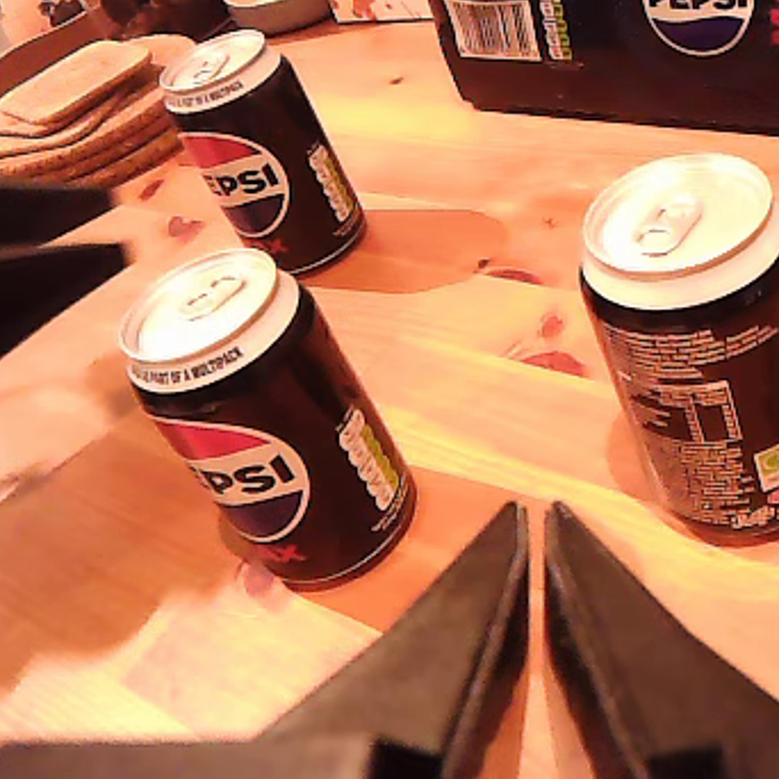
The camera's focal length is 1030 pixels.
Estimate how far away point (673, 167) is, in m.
0.302
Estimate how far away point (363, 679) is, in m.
0.087
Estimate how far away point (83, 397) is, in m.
0.520
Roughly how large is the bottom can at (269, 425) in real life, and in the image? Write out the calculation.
Physical size ≈ 12.2 cm
Opposite edges: (180, 267), (352, 572)
Size in pixels = sqrt((352 - 180)^2 + (572 - 267)^2) = 350 px
